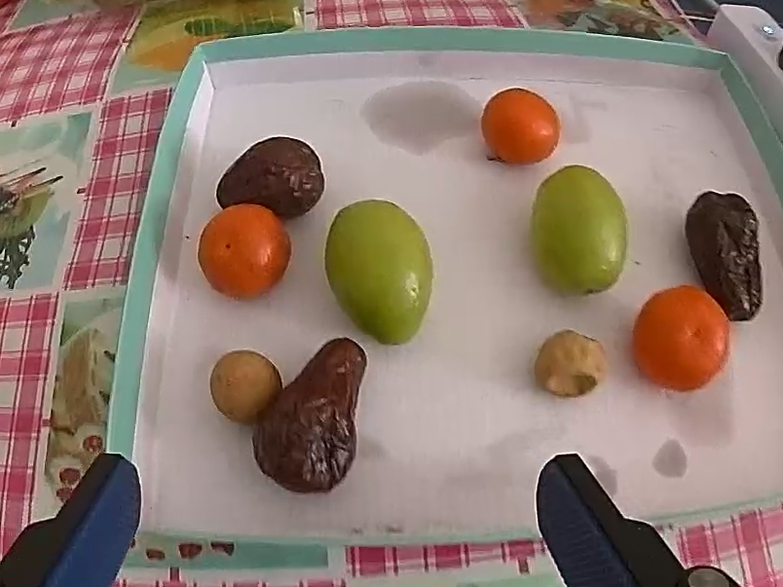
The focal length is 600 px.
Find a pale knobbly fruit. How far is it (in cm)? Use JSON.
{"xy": [572, 362], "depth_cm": 19.4}
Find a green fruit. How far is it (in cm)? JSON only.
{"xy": [379, 273], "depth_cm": 20.5}
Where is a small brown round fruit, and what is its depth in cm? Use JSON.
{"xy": [245, 385], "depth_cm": 19.7}
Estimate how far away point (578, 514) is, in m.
0.089
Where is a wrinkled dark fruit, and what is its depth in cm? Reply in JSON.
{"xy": [272, 177], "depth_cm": 23.0}
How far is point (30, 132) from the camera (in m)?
0.306
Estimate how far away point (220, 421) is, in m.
0.214
